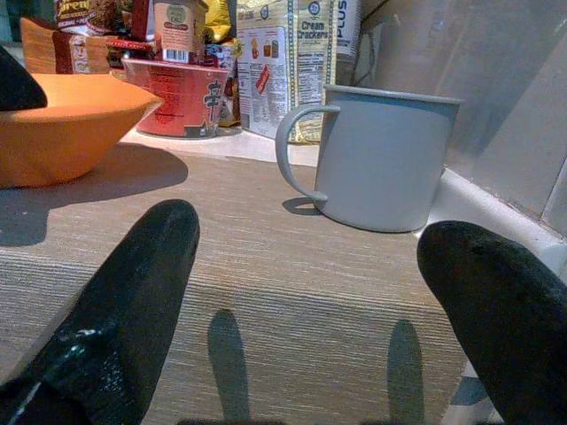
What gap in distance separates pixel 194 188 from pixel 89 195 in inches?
2.68

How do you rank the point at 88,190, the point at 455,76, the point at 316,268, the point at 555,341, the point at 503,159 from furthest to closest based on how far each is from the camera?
the point at 455,76
the point at 88,190
the point at 503,159
the point at 316,268
the point at 555,341

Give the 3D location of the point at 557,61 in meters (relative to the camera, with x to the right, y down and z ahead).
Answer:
(0.128, -0.068, 0.164)

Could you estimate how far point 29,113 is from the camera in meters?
0.17

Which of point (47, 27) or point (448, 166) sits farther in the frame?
point (47, 27)

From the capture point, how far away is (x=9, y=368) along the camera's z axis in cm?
17.6

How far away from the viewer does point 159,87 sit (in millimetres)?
411

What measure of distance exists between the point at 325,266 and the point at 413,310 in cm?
4.4

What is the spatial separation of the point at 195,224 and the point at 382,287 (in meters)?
0.10

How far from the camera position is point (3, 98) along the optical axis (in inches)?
6.38

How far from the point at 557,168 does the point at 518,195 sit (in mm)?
25

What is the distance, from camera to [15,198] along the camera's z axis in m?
0.21

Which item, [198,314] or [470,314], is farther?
[198,314]

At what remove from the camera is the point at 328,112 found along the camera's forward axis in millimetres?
204

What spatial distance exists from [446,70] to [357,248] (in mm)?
180

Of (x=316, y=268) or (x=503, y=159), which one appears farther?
(x=503, y=159)

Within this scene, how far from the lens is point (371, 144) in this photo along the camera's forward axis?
0.20 metres

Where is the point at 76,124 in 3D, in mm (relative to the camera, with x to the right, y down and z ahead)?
(-109, -44, 188)

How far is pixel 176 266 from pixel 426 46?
33.0 centimetres

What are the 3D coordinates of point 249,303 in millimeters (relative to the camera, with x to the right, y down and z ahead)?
(-14, 40, 148)

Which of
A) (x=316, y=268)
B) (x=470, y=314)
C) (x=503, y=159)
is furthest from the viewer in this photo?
(x=503, y=159)

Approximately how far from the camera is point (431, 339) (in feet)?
0.48

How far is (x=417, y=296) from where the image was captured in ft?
0.50
